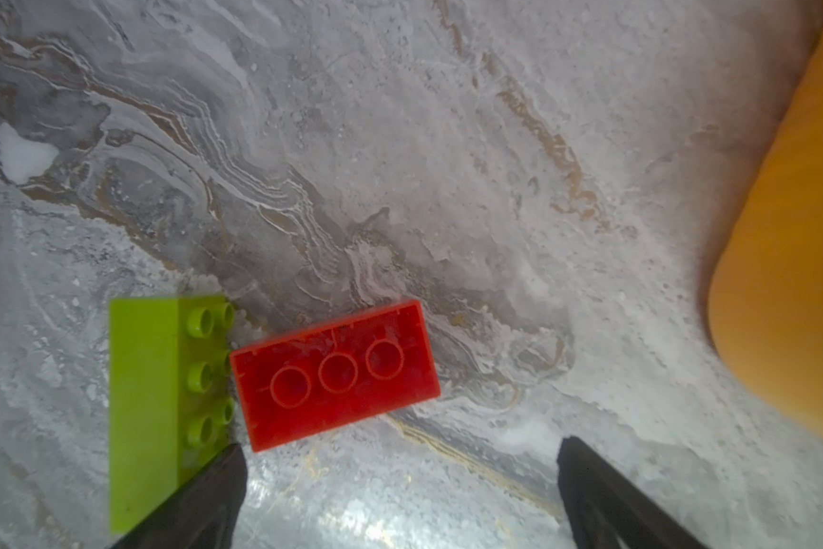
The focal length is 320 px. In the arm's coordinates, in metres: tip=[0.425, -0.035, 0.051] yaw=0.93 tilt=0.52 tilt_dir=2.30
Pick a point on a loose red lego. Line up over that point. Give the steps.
Loose red lego: at (334, 377)
Going straight down, the gripper lands at: (393, 409)
Gap right in the picture ≈ -0.022 m
Gap up in the picture ≈ 0.017 m
Picture right, in the arm's axes = (cos(yaw), sin(yaw)) = (cos(0.93), sin(0.93)) = (0.598, 0.802)
Picture up, in the arm's axes = (-sin(yaw), cos(yaw)) = (-0.802, 0.598)
Move = gap right · picture right + gap up · picture up = -0.022 · (0.598, 0.802) + 0.017 · (-0.802, 0.598) = (-0.027, -0.007) m
Target = tip + move = (0.425, -0.035) + (-0.027, -0.007) = (0.398, -0.042) m
Length of the move = √((-0.027)² + (-0.007)²) = 0.028 m
Lined up to begin with (within 0.02 m)? 0.028 ≥ 0.02, so no
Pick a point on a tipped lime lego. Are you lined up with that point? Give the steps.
Tipped lime lego: at (151, 407)
Going straight down, the gripper lands at: (393, 409)
Gap right in the picture ≈ -0.072 m
Gap up in the picture ≈ 0.015 m
Picture right, in the arm's axes = (cos(yaw), sin(yaw)) = (cos(0.93), sin(0.93)) = (0.598, 0.802)
Picture up, in the arm's axes = (-sin(yaw), cos(yaw)) = (-0.802, 0.598)
Move = gap right · picture right + gap up · picture up = -0.072 · (0.598, 0.802) + 0.015 · (-0.802, 0.598) = (-0.055, -0.049) m
Target = tip + move = (0.425, -0.035) + (-0.055, -0.049) = (0.370, -0.084) m
Length of the move = √((-0.055)² + (-0.049)²) = 0.074 m
Lined up (within 0.02 m)? 0.074 ≥ 0.02, so no
